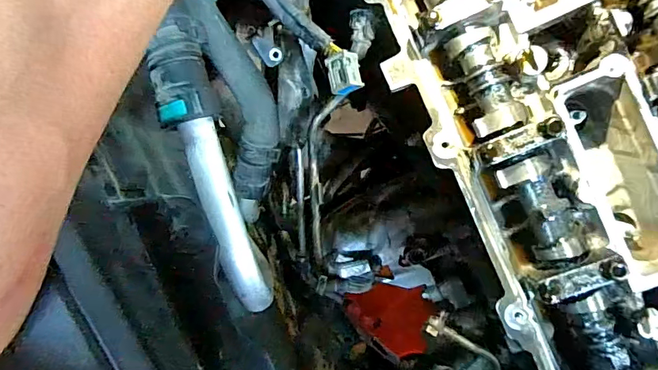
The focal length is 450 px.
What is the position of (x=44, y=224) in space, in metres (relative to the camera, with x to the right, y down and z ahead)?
(-0.076, 0.011, 0.119)

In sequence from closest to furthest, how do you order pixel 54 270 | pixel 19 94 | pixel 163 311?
pixel 19 94
pixel 54 270
pixel 163 311

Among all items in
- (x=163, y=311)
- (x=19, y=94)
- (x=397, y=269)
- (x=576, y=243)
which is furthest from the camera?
(x=397, y=269)

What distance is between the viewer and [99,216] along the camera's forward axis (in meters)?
0.178

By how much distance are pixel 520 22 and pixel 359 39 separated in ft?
0.376

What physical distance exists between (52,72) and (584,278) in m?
0.299

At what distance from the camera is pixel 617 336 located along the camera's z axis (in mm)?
293

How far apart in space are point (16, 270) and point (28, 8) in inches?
2.56

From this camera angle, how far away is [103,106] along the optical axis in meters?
0.130

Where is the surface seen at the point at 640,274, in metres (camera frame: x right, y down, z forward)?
(0.206, 0.059, 0.296)

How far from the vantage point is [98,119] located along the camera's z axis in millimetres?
130

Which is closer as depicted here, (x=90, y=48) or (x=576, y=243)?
(x=90, y=48)

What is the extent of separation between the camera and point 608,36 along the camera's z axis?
296mm

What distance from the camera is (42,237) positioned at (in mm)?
121

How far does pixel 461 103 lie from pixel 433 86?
0.030 meters

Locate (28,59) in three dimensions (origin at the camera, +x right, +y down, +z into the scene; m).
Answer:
(-0.068, -0.029, 0.102)

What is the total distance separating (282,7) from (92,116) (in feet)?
0.804

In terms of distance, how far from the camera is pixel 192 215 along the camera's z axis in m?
0.211

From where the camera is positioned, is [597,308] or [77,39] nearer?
[77,39]

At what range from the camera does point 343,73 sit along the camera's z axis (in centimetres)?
33.9

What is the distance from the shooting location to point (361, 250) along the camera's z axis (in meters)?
0.628

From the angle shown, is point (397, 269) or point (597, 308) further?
point (397, 269)

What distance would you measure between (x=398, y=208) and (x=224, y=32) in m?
0.395
